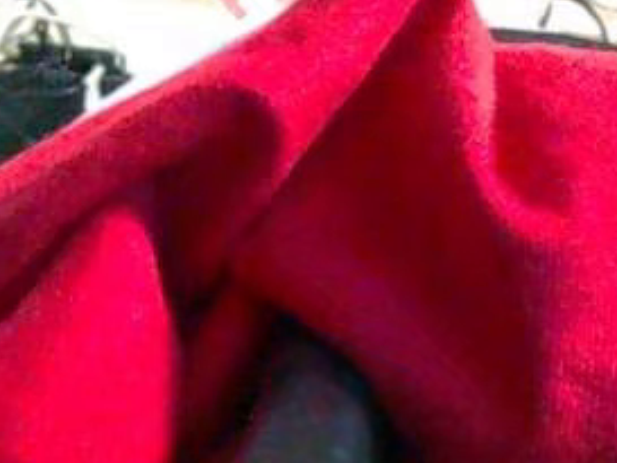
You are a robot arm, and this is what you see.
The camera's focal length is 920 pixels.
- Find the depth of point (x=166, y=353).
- The depth is 85 mm.
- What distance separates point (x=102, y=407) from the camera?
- 80 mm, roughly.
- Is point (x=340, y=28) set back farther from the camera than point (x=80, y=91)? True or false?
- False.
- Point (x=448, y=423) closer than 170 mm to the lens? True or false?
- True.
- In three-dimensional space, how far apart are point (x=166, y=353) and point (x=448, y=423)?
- Around 27 mm.
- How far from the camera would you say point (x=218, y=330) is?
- That's 88 mm.
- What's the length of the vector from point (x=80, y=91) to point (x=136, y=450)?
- About 734 mm apart.
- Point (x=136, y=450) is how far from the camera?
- Its depth is about 80 mm.
